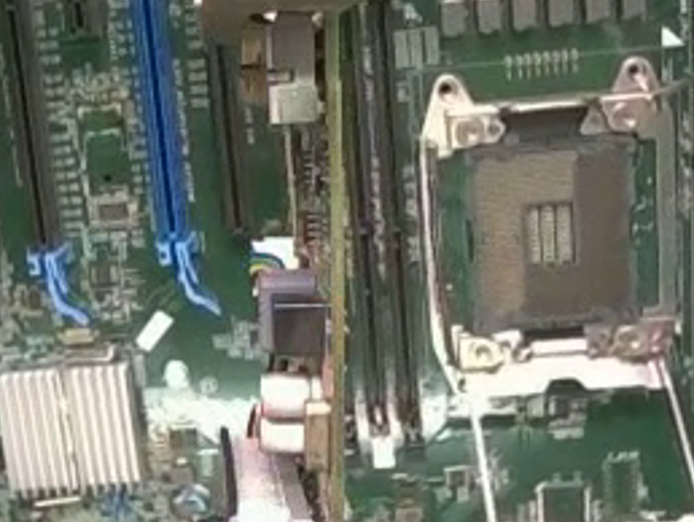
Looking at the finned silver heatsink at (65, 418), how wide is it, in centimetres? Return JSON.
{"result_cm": 4.6}
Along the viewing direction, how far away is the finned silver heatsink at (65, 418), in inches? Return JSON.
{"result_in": 13.6}
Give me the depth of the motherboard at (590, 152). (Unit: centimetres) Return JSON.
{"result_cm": 32.1}
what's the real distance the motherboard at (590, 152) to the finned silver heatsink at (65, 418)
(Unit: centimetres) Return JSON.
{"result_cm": 18.5}
